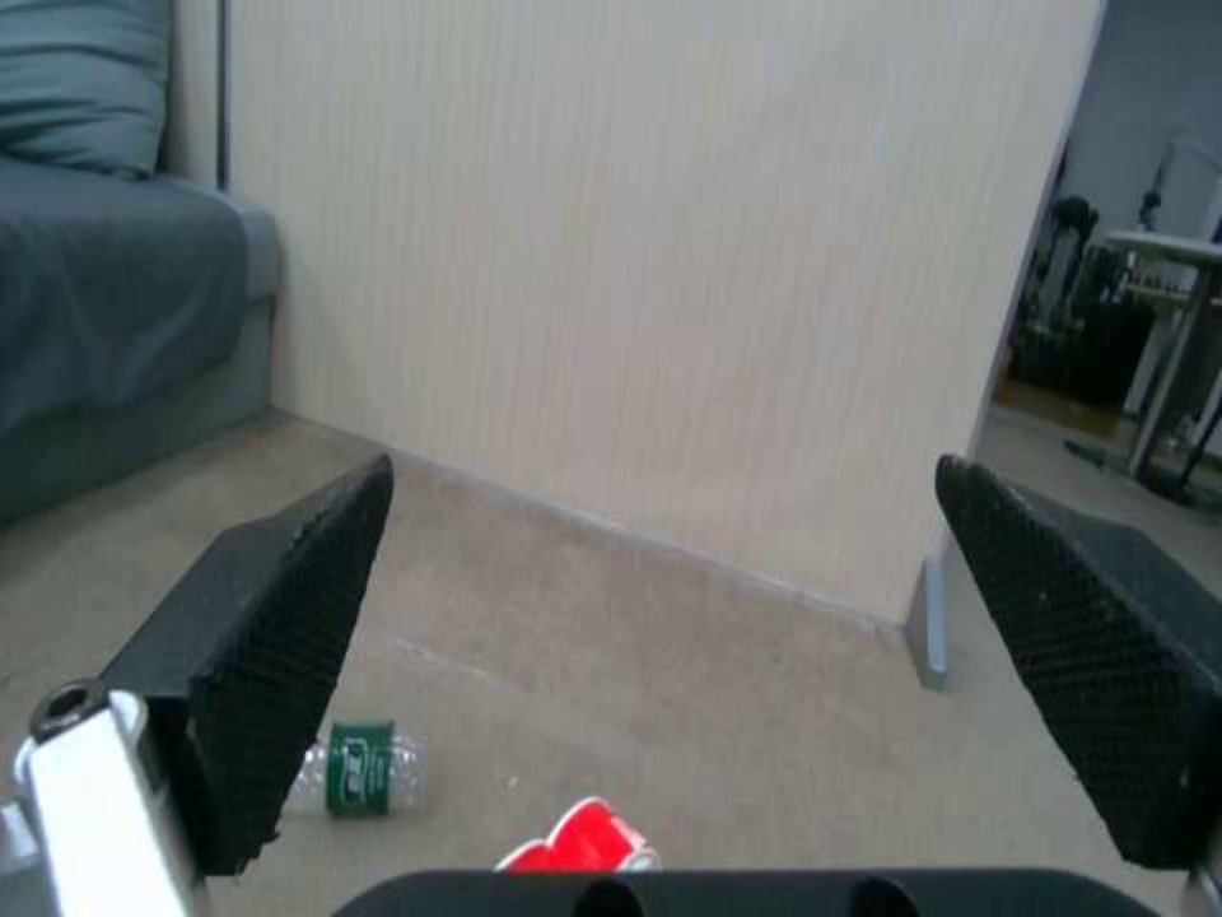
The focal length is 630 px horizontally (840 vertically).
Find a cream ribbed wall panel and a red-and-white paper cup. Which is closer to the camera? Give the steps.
Cream ribbed wall panel: at (637, 280), depth ≈ 105.4 cm
Red-and-white paper cup: at (587, 839), depth ≈ 53.7 cm
Depths: 53.7 < 105.4
Closer: red-and-white paper cup
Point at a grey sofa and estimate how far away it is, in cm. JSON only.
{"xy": [115, 320], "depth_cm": 81.1}
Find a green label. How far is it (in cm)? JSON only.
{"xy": [354, 771], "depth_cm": 54.9}
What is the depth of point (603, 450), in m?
1.144
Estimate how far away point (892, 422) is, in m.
1.036
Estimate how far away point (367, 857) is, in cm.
53.9
